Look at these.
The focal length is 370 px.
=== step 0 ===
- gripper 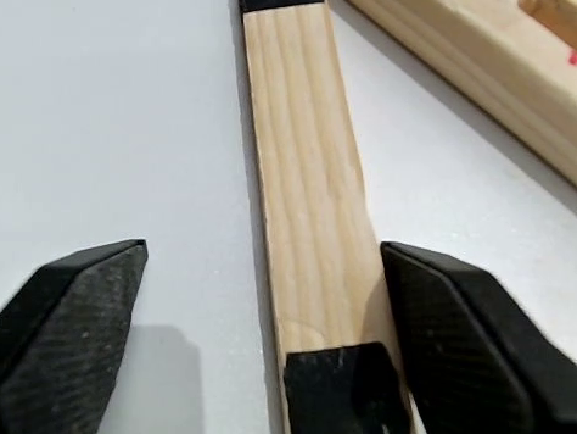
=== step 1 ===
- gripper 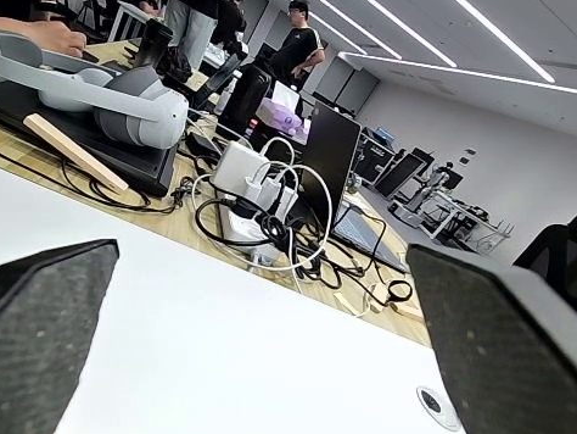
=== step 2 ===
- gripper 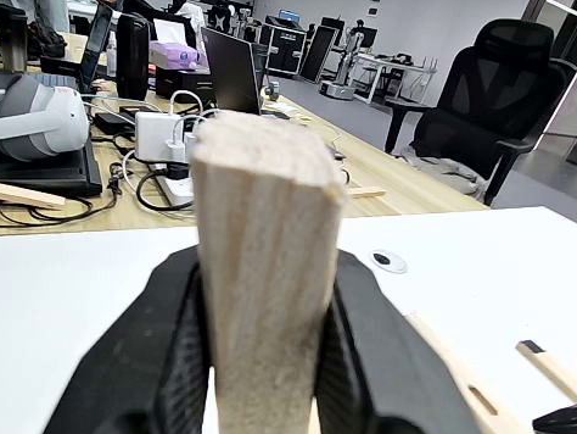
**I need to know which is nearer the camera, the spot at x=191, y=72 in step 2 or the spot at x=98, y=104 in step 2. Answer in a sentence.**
The nearer to the camera, of the spot at x=191, y=72 in step 2 and the spot at x=98, y=104 in step 2, is the spot at x=98, y=104 in step 2.

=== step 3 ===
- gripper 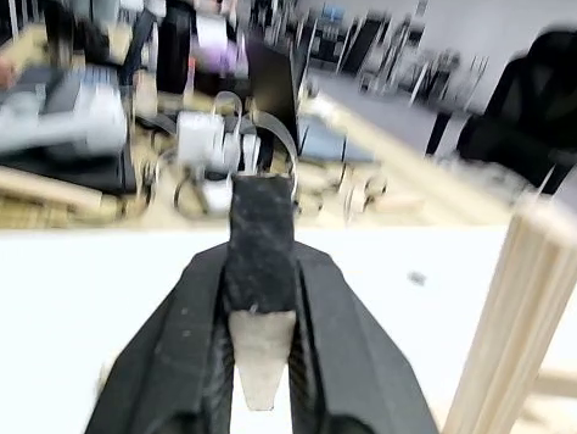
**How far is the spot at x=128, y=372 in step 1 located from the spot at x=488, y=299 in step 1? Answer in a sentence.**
The segment joining the spot at x=128, y=372 in step 1 and the spot at x=488, y=299 in step 1 has a length of 25.0 centimeters.

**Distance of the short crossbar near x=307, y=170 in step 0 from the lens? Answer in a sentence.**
The estimated depth of the short crossbar near x=307, y=170 in step 0 from the camera is 10.3 centimeters.

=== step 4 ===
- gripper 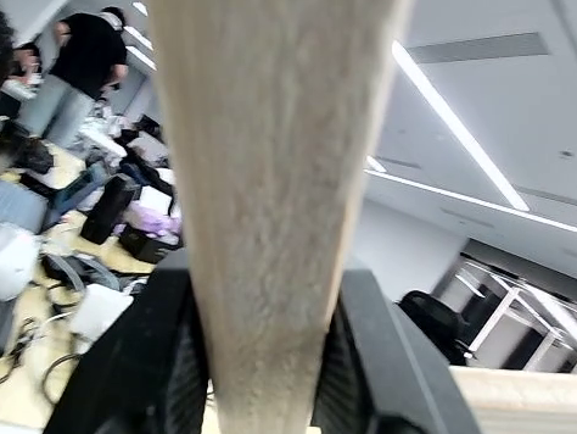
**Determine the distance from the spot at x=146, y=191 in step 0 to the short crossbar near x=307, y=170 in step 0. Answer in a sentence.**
The 3D distance between the spot at x=146, y=191 in step 0 and the short crossbar near x=307, y=170 in step 0 comes to 5.0 centimeters.

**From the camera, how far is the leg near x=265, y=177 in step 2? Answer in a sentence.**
Measured from the camera, the leg near x=265, y=177 in step 2 is 5.9 centimeters away.

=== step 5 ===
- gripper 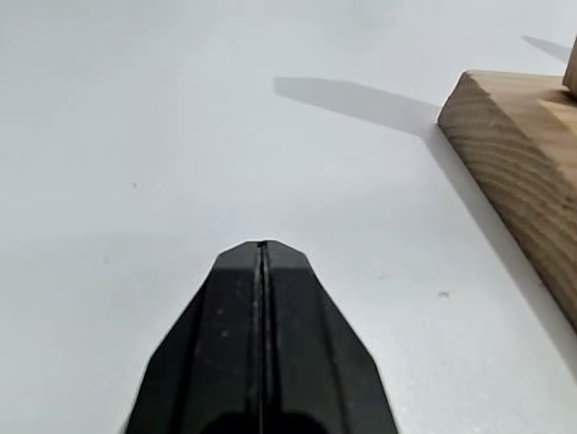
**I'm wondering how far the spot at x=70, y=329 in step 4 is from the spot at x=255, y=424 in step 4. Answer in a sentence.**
From the spot at x=255, y=424 in step 4 to the spot at x=70, y=329 in step 4 it is 58.0 centimeters.

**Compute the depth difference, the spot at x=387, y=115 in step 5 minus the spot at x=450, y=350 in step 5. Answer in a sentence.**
Along the optical axis, the spot at x=387, y=115 in step 5 is offset behind the spot at x=450, y=350 in step 5 by 9.5 centimeters.

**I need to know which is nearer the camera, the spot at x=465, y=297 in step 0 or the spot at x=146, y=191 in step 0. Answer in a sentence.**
Between the spot at x=465, y=297 in step 0 and the spot at x=146, y=191 in step 0, the one closer to the camera is the spot at x=465, y=297 in step 0.

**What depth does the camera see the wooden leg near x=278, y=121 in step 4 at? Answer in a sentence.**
From where the picture was taken, the wooden leg near x=278, y=121 in step 4 is about 4.2 centimeters away.

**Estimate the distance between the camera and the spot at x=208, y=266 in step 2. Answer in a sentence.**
The z-distance from the camera to the spot at x=208, y=266 in step 2 is 6.4 centimeters.

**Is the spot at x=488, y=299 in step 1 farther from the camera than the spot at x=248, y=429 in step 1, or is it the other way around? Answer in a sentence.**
In terms of distance to the camera, between the spot at x=488, y=299 in step 1 and the spot at x=248, y=429 in step 1 the larger belongs to the spot at x=248, y=429 in step 1.

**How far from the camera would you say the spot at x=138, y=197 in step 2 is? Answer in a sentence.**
The spot at x=138, y=197 in step 2 appears at a camera distance of 53.8 centimeters.

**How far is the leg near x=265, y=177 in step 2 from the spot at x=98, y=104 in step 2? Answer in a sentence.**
The actual distance between the leg near x=265, y=177 in step 2 and the spot at x=98, y=104 in step 2 is close to 102.1 centimeters.

